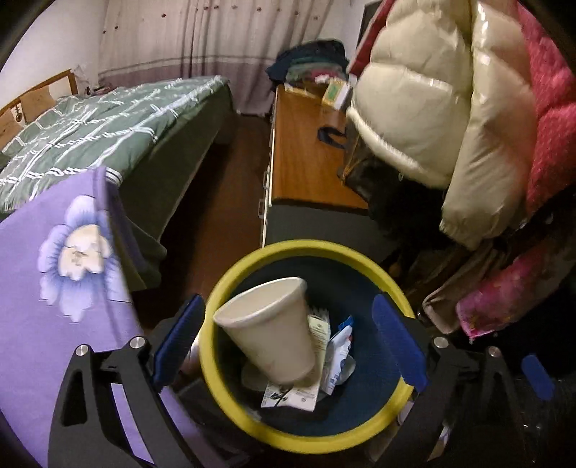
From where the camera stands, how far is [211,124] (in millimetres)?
1307

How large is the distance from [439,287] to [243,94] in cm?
272.3

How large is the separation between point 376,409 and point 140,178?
0.827 meters

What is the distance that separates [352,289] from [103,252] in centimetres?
29.2

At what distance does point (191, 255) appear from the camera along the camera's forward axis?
3.478 ft

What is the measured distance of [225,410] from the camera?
5.15 inches

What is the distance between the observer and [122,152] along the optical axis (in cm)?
54.0

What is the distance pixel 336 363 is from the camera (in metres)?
0.255

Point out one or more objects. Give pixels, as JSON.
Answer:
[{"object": "purple flowered cloth", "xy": [54, 270]}, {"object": "green cover", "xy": [90, 126]}, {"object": "white paper cup", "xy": [274, 331]}]

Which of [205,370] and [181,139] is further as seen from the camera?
[181,139]

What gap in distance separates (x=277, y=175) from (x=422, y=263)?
1.438ft

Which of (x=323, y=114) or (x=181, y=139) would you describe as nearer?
(x=181, y=139)

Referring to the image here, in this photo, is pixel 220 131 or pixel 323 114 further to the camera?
pixel 220 131

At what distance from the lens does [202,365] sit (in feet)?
0.504

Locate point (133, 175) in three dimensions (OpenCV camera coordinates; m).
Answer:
(-0.488, -0.198, 0.566)

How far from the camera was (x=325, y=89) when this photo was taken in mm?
1337

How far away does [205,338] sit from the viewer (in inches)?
6.70

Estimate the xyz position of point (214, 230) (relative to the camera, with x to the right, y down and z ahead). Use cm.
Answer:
(-40.0, -3.5, 119.5)
